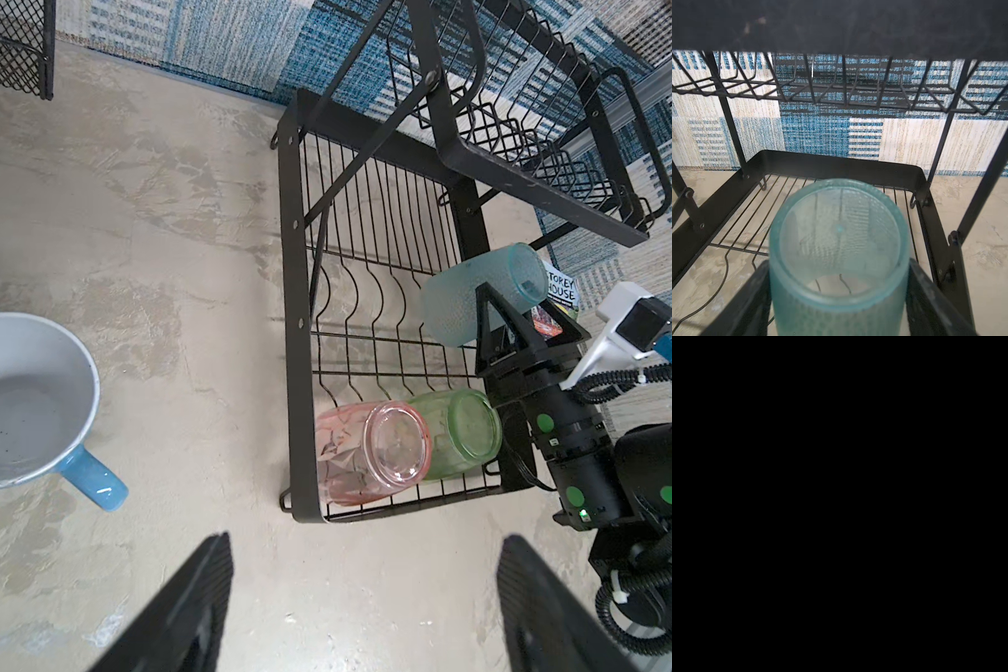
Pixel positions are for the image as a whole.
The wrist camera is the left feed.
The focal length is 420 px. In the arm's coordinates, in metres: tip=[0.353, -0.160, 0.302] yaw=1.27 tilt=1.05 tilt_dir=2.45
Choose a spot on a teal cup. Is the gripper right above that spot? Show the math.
Teal cup: pixel (463, 294)
Going straight down, the gripper lands at: (152, 547)
Offset right in the picture ≈ 0.228 m
Offset up in the picture ≈ 0.216 m
Picture right, in the arm's axes = (cos(yaw), sin(yaw)) = (cos(1.27), sin(1.27)) = (0.296, 0.955)
Picture up, in the arm's axes = (-sin(yaw), cos(yaw)) = (-0.955, 0.296)
Move = offset right × picture right + offset up × picture up = 0.228 × (0.296, 0.955) + 0.216 × (-0.955, 0.296) = (-0.139, 0.282) m
Goal = tip + move = (0.353, -0.160) + (-0.139, 0.282) = (0.214, 0.122) m
Length of the move = √((-0.139)² + 0.282²) = 0.314 m
Lined up (within 0.02 m)? 0.314 ≥ 0.02, so no
